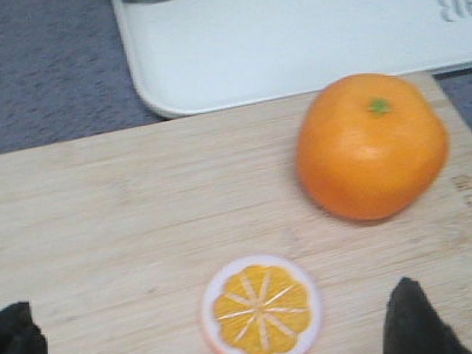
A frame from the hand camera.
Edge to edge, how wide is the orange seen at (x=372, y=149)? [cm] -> roughly 7.2 cm
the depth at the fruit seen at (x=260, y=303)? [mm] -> roughly 271 mm
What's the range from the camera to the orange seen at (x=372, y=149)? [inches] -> roughly 10.6 in
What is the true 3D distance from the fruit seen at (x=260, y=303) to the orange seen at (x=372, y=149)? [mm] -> roughly 90 mm
